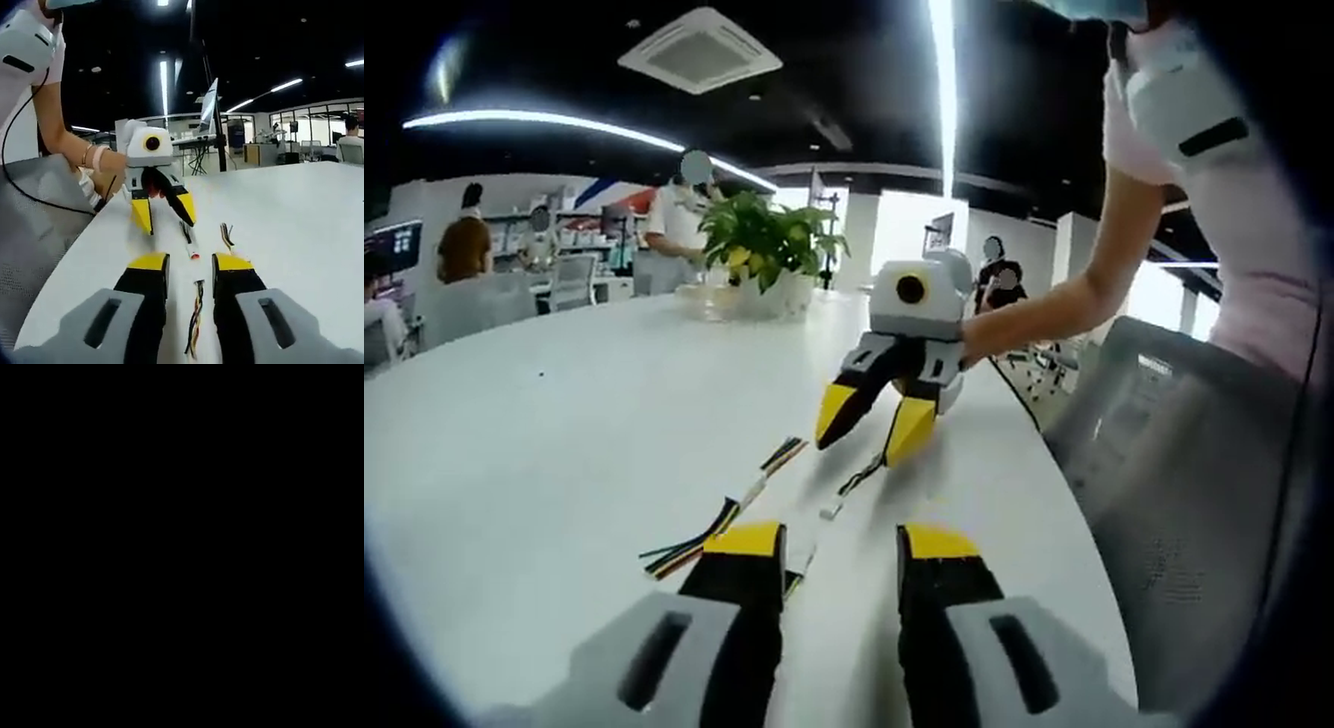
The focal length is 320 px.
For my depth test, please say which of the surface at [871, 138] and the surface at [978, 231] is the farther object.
The surface at [978, 231] is the farther one.
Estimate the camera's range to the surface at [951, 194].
Its depth is about 16ft.
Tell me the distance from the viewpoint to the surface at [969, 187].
That's 15ft.
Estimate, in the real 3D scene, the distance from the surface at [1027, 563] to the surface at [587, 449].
Roughly 1ft in a straight line.
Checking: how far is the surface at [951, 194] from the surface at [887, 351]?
Best guess: 19ft.
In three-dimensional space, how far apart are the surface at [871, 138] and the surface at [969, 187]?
Around 7ft, point to point.
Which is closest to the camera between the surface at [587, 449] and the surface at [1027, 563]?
The nearer one is the surface at [1027, 563].
